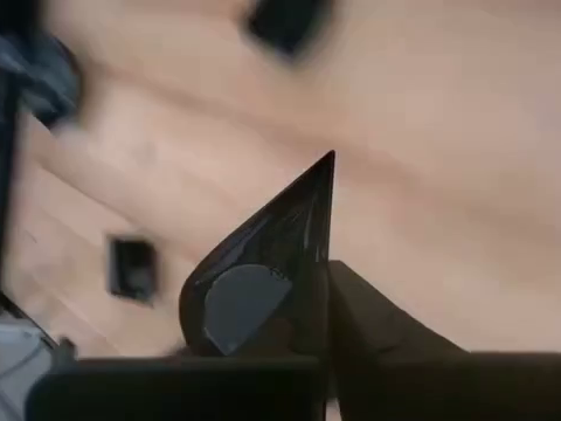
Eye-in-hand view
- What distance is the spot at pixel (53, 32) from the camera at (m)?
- 0.432 metres
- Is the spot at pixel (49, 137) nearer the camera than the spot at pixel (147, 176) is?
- no
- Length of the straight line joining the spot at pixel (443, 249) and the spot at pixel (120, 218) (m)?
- 0.309 metres
